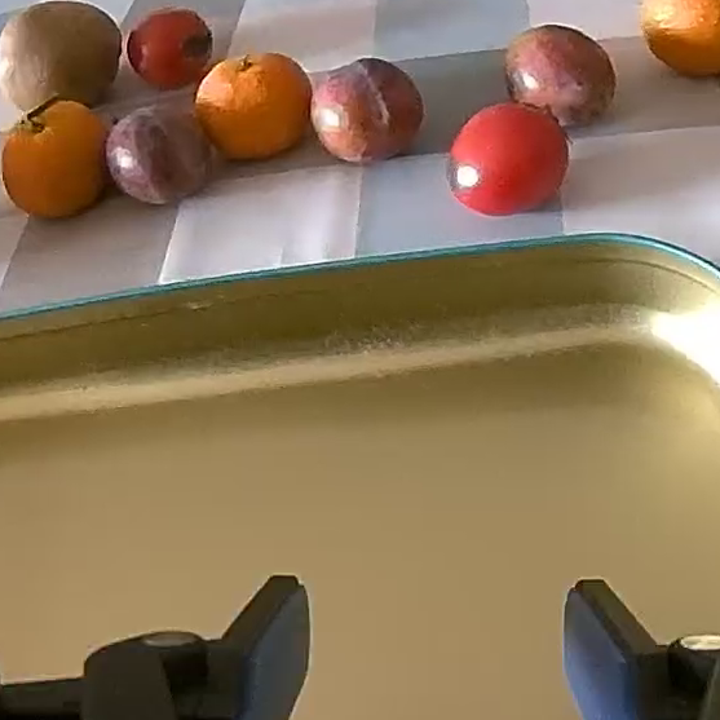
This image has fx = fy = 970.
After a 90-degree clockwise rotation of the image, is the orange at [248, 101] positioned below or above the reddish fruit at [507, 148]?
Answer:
above
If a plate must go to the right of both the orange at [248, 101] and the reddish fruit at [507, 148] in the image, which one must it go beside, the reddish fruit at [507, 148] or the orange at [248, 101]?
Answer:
the reddish fruit
